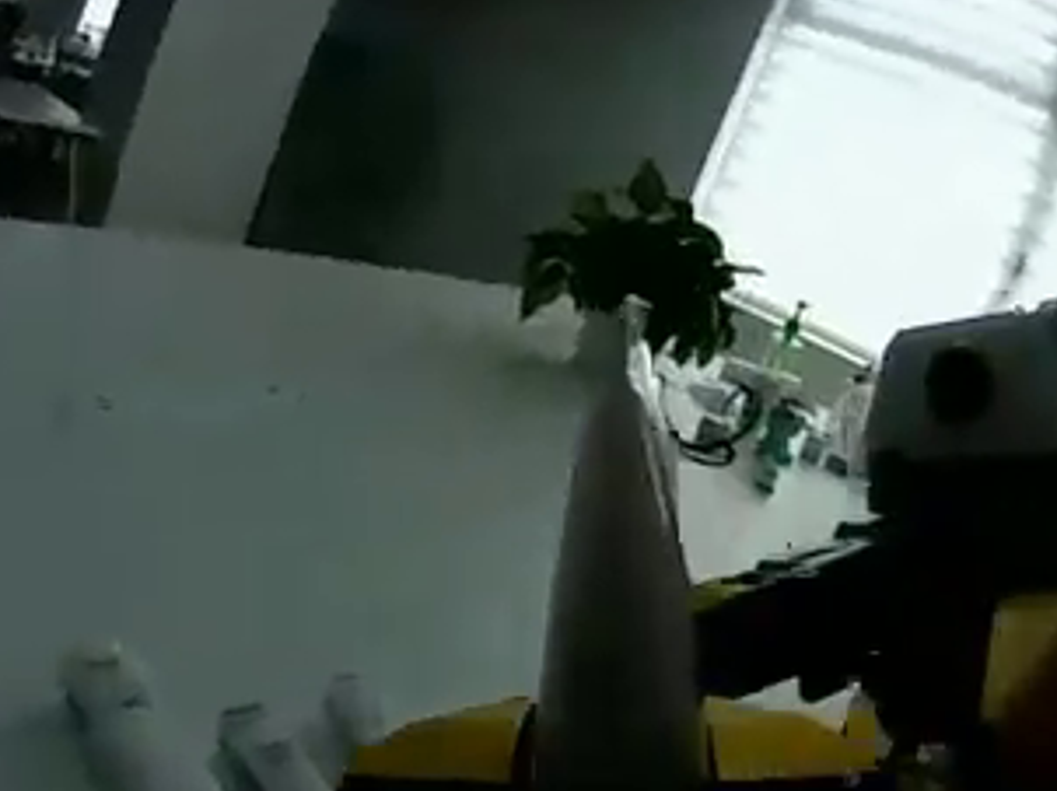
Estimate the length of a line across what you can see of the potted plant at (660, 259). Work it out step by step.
Actual size ≈ 32.2 cm
Endpoints: (550, 227), (732, 280)
Size in the image = sqrt((732 - 550)^2 + (280 - 227)^2) = 190 px
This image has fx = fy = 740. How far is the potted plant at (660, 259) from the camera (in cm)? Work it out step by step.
Depth = focal length * actual size / size in the image = 740 * 32.2 / 190 = 125.4 cm
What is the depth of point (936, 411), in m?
0.212
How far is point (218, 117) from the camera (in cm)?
245.6
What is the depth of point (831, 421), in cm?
150.3
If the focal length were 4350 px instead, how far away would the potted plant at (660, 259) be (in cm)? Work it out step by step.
Depth = focal length * actual size / size in the image = 4350 * 32.2 / 190 = 737.2 cm
